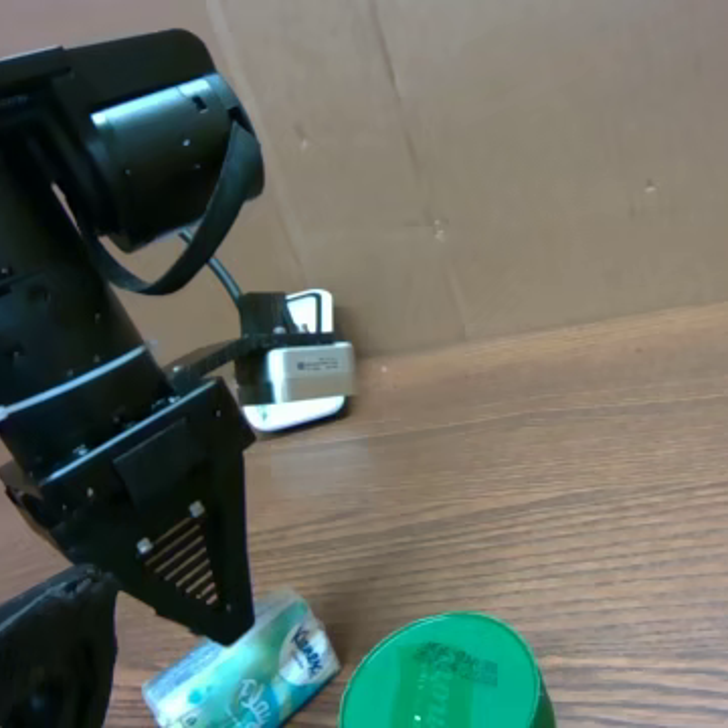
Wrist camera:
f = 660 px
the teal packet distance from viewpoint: 10.9 inches
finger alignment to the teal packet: left by 3.7 inches; down by 6.7 inches
